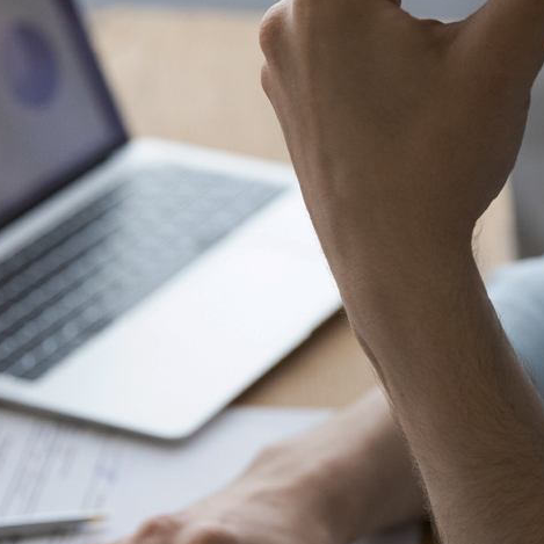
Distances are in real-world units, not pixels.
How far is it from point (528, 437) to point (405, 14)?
0.78 feet

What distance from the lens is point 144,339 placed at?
3.59 feet

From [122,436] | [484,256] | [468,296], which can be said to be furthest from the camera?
[484,256]

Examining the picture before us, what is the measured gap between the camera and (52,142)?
1.30 m

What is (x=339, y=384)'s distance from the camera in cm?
107

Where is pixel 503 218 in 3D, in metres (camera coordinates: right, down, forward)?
(0.21, -0.05, 1.27)

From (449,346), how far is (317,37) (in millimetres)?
188

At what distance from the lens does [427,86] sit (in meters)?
0.73

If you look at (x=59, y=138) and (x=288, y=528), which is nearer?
(x=288, y=528)

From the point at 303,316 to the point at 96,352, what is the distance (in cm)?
17

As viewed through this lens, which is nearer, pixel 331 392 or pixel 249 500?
pixel 249 500

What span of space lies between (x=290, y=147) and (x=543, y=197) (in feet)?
5.93

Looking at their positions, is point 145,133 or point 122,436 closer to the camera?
point 122,436

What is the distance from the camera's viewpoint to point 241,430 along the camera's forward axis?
1.01 m

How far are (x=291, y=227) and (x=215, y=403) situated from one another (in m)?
0.26

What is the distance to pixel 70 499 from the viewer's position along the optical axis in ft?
3.07

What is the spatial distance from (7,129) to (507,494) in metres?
0.72

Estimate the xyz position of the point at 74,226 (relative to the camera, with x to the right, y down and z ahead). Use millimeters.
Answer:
(-173, -39, 1246)

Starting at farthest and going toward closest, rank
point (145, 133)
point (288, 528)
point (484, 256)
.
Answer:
1. point (145, 133)
2. point (484, 256)
3. point (288, 528)

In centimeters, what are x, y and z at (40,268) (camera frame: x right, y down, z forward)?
(-19, 0, 118)

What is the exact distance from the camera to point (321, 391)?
1061 mm

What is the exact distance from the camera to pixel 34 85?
130cm

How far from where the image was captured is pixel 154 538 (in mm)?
811
